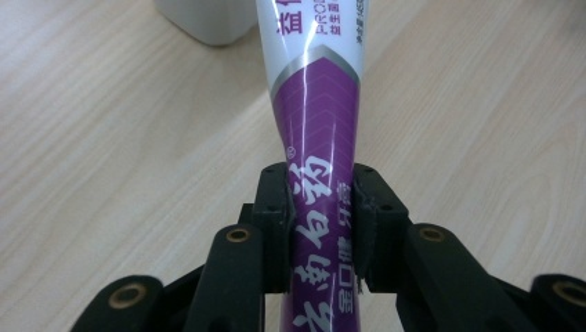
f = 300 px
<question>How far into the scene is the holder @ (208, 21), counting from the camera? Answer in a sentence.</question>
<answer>In this image, the depth of the holder @ (208, 21) is roughly 18.0 cm.</answer>
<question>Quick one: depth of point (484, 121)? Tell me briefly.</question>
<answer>The scene depth at point (484, 121) is 19.7 cm.</answer>
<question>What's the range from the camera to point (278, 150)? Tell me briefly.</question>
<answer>Looking through the camera, point (278, 150) is about 18.1 cm away.</answer>
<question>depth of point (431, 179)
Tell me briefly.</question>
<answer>Measured from the camera, point (431, 179) is 18.4 cm away.</answer>
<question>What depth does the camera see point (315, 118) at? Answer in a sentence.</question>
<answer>The estimated depth of point (315, 118) from the camera is 9.0 cm.</answer>
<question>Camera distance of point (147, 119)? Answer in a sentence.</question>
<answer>Relative to the camera, point (147, 119) sits at a depth of 18.0 cm.</answer>
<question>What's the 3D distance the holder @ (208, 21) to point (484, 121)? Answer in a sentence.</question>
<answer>The estimated distance from point (484, 121) to the holder @ (208, 21) is 18.8 cm.</answer>
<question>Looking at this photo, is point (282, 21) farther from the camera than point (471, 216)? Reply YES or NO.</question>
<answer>NO.</answer>
